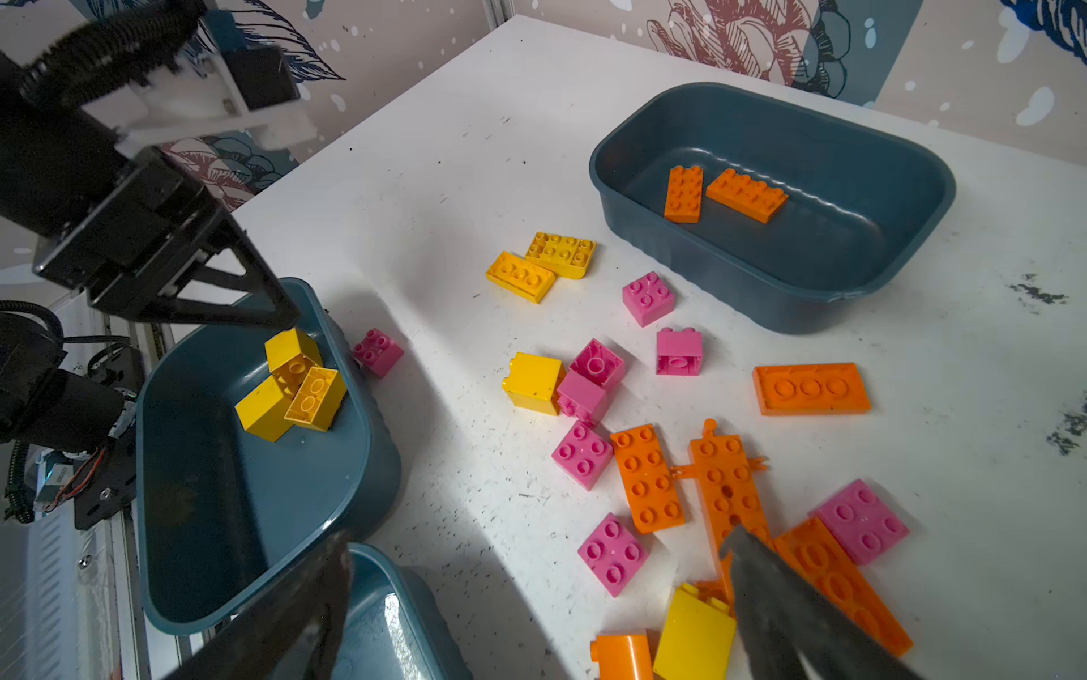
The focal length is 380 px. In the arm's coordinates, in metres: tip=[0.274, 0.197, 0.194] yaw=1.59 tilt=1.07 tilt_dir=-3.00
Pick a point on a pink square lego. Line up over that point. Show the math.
Pink square lego: pixel (613, 553)
Spot straight below the gripper: (598, 585)
Gap right in the image ≈ 0.011 m
Gap up in the image ≈ 0.015 m
Image right, in the arm's axes = (cos(yaw), sin(yaw)) = (cos(1.59), sin(1.59)) = (-0.019, 1.000)
Image up, in the arm's axes = (-sin(yaw), cos(yaw)) = (-1.000, -0.019)
Move = gap right * image right + gap up * image up = 0.011 * (-0.019, 1.000) + 0.015 * (-1.000, -0.019) = (-0.015, 0.011) m
Goal = tip + move = (0.274, 0.197) + (-0.015, 0.011) = (0.259, 0.208) m
Distance to move = sqrt((-0.015)^2 + 0.011^2) = 0.019 m
Already lined up (within 0.02 m)? 0.019 < 0.02, so yes
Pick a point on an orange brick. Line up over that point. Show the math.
Orange brick: pixel (821, 388)
Spot straight below the gripper: (598, 585)
Gap right in the image ≈ 0.161 m
Gap up in the image ≈ 0.104 m
Image right, in the arm's axes = (cos(yaw), sin(yaw)) = (cos(1.59), sin(1.59)) = (-0.019, 1.000)
Image up, in the arm's axes = (-sin(yaw), cos(yaw)) = (-1.000, -0.019)
Move = gap right * image right + gap up * image up = 0.161 * (-0.019, 1.000) + 0.104 * (-1.000, -0.019) = (-0.107, 0.159) m
Goal = tip + move = (0.274, 0.197) + (-0.107, 0.159) = (0.167, 0.356) m
Distance to move = sqrt((-0.107)^2 + 0.159^2) = 0.192 m
Already lined up (within 0.02 m)? 0.192 >= 0.02, so no
